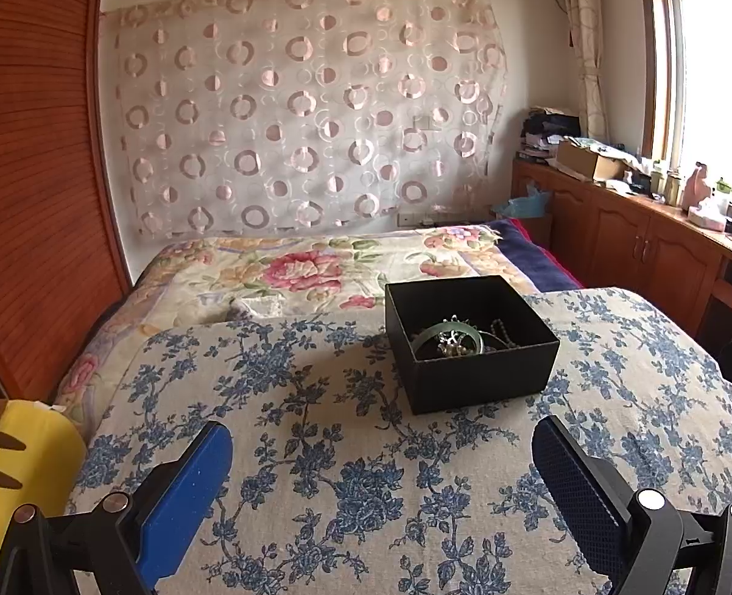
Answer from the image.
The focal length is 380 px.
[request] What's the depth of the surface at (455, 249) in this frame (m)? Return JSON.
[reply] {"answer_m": 1.358}
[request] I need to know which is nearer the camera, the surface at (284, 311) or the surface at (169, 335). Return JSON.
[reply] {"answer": "surface at (169, 335)"}
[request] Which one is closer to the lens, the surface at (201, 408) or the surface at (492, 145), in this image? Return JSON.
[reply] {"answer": "surface at (201, 408)"}
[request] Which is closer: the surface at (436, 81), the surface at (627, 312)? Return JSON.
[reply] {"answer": "surface at (627, 312)"}
